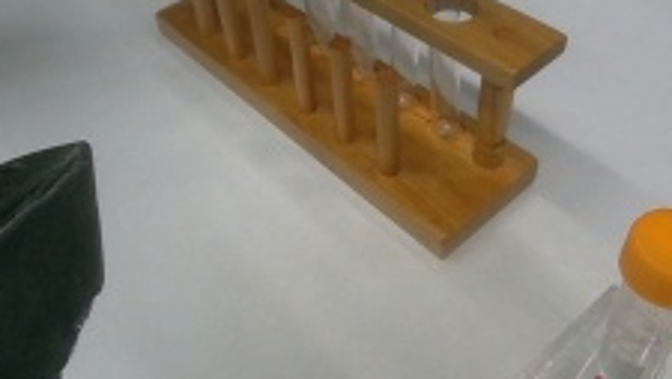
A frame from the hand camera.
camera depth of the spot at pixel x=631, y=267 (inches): 5.7
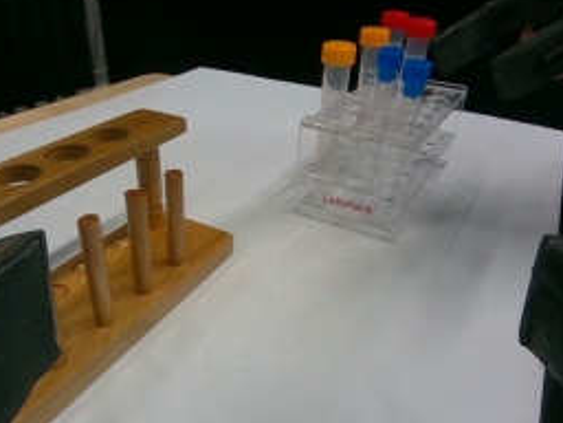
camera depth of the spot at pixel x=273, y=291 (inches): 11.0
